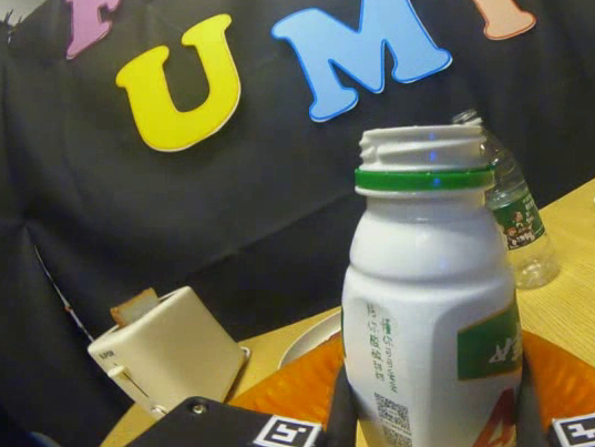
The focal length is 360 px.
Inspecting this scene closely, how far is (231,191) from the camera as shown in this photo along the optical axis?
0.803 m

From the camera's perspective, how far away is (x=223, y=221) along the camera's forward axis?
811 millimetres

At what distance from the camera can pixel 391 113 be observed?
748mm

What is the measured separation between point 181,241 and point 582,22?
3.997 feet

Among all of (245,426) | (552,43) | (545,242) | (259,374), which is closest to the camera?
(245,426)

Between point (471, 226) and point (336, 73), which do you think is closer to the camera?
point (471, 226)

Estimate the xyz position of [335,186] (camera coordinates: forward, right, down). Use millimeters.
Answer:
(778, 80, -90)

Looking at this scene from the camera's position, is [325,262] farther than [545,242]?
Yes

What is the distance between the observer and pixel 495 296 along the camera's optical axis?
0.264ft

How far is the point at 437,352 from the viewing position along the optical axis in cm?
8.2

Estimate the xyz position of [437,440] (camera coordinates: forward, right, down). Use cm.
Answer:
(9.0, 3.4, 8.1)

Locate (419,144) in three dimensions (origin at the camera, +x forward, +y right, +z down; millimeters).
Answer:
(84, 29, -22)

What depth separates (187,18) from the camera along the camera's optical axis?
77.9cm

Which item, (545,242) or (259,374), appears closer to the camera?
(545,242)

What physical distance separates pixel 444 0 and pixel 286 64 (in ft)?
1.449

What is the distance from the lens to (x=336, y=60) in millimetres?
747

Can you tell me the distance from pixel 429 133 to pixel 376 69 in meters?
0.763

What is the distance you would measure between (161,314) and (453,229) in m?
0.461

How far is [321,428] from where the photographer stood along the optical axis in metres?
0.080

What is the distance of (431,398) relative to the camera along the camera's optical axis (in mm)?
86

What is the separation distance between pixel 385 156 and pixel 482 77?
2.721 ft

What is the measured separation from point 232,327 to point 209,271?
159mm

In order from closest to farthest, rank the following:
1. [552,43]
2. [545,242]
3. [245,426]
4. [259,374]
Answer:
[245,426], [545,242], [259,374], [552,43]
